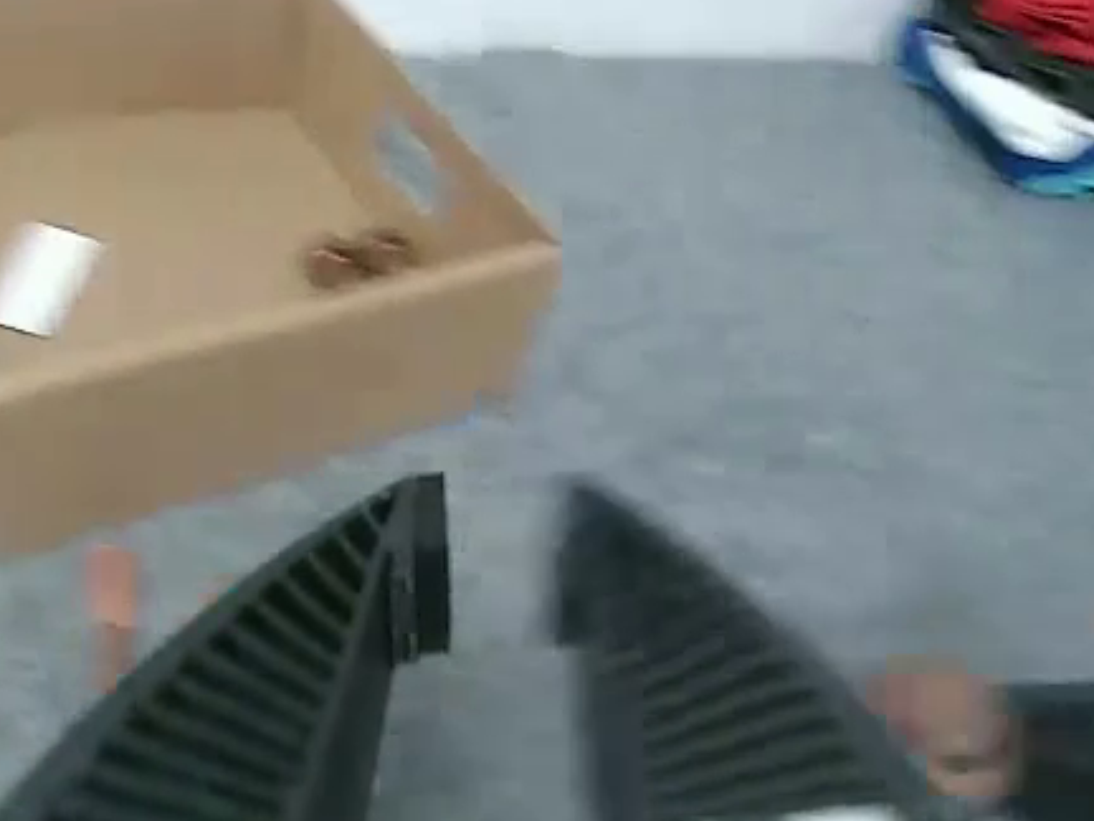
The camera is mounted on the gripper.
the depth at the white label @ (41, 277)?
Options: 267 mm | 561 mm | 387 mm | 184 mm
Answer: 387 mm
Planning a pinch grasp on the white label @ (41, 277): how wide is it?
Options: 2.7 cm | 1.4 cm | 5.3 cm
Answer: 2.7 cm
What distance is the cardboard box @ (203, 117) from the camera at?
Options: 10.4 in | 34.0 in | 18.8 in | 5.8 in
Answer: 18.8 in
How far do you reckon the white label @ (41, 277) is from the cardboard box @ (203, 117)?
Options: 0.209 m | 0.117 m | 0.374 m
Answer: 0.117 m
